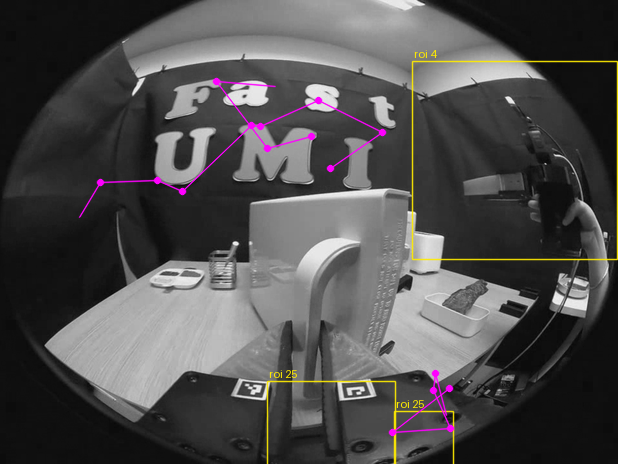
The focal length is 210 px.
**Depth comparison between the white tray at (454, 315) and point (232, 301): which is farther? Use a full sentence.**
Depth comparison of the white tray at (454, 315) and point (232, 301): the farther is point (232, 301).

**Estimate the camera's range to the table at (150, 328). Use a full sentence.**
The distance from the camera to the table at (150, 328) is 241 mm.

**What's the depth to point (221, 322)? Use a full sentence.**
The range from the camera to point (221, 322) is 327 mm.

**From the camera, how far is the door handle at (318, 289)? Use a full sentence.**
From the viewpoint of this photo, the door handle at (318, 289) is 114 mm away.

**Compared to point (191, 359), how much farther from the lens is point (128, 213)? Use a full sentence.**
Relative to point (191, 359), point (128, 213) is further back by 511 mm.

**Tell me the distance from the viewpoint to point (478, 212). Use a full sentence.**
In this image, the depth of point (478, 212) is roughly 899 mm.

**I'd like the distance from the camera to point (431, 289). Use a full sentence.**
From the look of it, point (431, 289) is 530 mm from the camera.

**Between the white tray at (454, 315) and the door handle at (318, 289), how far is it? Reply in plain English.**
Straight-line distance, the door handle at (318, 289) to the white tray at (454, 315): 352 mm.

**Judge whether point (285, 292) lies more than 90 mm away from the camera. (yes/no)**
yes

